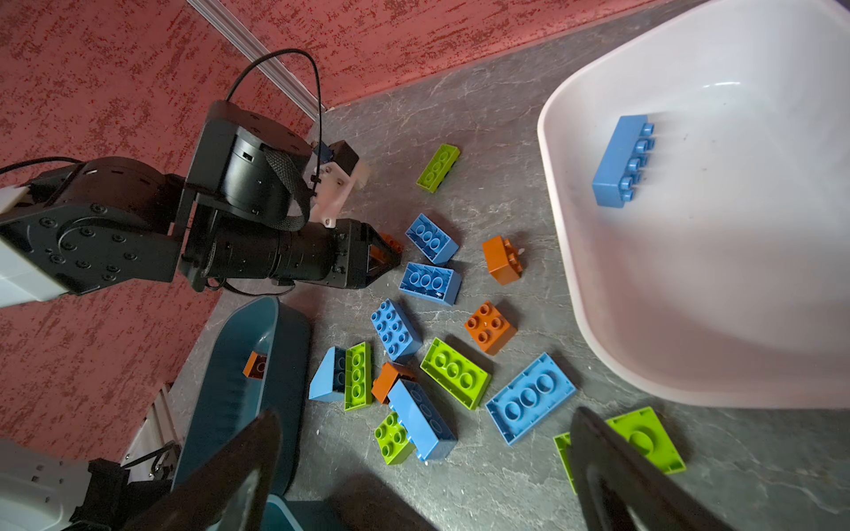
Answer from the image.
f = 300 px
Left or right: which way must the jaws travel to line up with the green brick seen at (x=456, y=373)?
right
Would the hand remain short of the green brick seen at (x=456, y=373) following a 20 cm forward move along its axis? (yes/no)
no
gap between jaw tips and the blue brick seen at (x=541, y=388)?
17.0 cm
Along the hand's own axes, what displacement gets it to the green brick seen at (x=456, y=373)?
right by 3.6 cm, down by 12.4 cm, forward by 13.7 cm
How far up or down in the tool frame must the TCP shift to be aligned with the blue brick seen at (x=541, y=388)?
down by 9.9 cm
